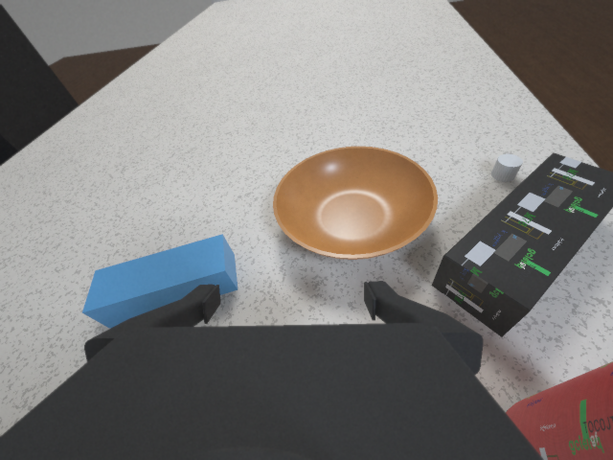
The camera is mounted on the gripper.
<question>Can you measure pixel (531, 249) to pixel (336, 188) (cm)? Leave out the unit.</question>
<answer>16</answer>
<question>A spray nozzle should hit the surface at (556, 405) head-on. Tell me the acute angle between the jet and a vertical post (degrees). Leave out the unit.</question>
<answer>90</answer>
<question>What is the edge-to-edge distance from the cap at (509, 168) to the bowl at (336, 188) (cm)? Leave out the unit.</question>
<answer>8</answer>
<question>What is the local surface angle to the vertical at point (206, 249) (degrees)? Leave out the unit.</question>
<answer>90</answer>
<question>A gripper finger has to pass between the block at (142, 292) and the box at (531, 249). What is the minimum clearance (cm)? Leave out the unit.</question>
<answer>15</answer>
